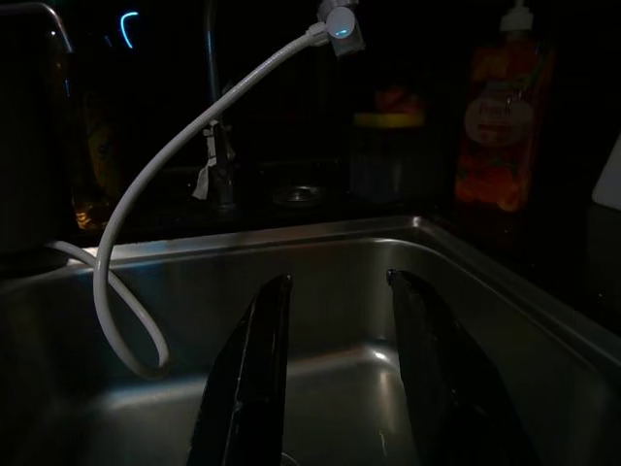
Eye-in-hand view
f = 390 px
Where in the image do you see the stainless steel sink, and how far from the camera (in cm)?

(506, 291), 38.0 cm

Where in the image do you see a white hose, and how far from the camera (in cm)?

(159, 159), 37.5 cm

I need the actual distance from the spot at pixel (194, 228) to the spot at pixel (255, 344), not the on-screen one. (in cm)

roughly 45.0 cm

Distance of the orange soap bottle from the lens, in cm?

roughly 47.9 cm

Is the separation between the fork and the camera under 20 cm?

not in the image

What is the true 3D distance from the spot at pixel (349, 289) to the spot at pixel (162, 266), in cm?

roughly 24.9 cm

